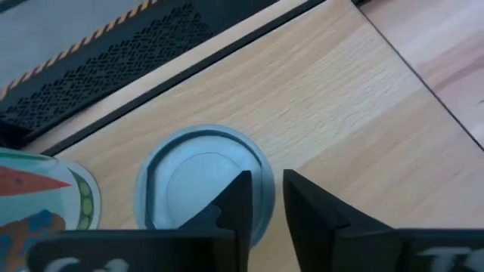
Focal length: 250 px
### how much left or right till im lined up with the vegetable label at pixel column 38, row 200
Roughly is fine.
left 10 cm

